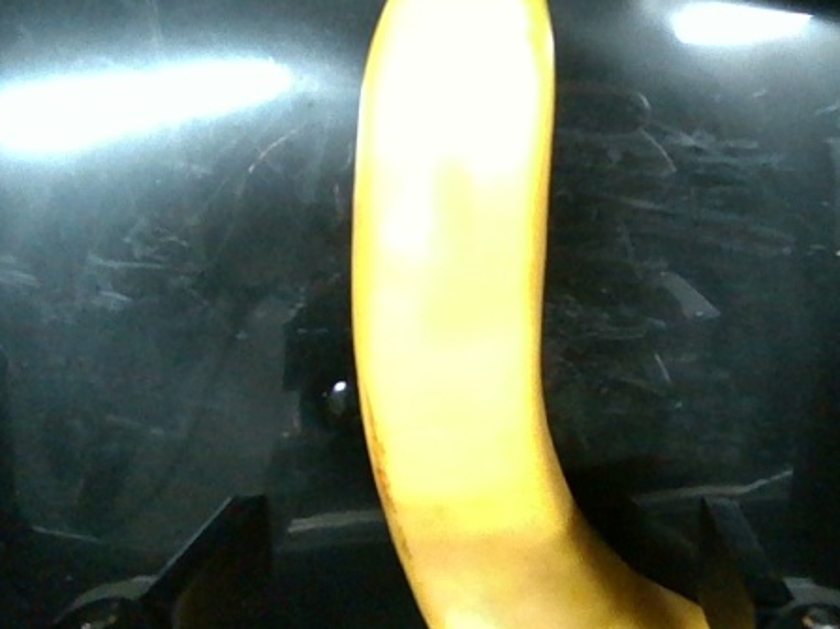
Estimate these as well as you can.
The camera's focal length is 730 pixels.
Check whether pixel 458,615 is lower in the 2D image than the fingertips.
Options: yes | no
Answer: yes
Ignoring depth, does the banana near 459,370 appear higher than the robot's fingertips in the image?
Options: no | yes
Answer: yes
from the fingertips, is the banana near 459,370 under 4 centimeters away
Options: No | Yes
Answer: No
